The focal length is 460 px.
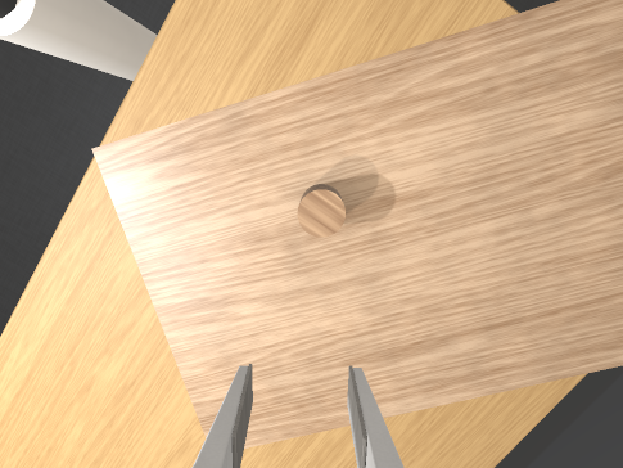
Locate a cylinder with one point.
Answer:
[321, 211]

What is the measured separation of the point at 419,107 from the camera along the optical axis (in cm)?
48.6

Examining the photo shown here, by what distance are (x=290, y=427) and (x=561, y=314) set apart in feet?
1.151

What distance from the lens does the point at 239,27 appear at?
1.556 ft

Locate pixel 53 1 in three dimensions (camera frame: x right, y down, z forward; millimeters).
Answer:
(-265, -235, 484)

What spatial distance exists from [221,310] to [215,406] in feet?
0.431

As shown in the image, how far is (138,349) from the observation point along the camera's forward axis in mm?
544

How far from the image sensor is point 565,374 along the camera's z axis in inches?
21.28

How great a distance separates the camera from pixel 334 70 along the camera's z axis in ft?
1.576

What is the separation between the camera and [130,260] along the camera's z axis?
20.57 inches

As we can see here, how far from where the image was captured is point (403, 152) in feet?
1.622

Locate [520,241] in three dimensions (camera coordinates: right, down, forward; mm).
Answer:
(230, 10, 511)

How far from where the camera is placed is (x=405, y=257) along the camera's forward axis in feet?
1.694
